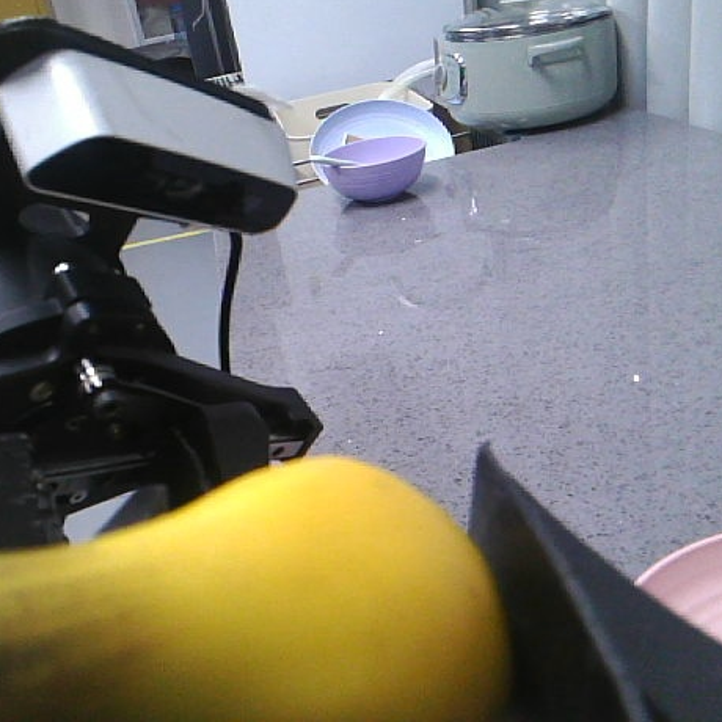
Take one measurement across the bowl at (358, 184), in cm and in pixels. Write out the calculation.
Physical span: about 11.5 cm
Edge pixels: (324, 169), (421, 169)
Span in the image = 421 - 324 = 97 px
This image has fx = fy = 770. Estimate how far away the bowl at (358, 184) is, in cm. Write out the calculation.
Distance from the camera = focal length * physical span / span in the image = 770 * 11.5 / 97 = 91.3 cm
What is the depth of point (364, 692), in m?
0.07
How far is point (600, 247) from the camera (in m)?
0.69
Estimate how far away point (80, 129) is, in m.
0.15
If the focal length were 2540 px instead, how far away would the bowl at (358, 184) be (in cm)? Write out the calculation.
Distance from the camera = focal length * physical span / span in the image = 2540 * 11.5 / 97 = 301.1 cm
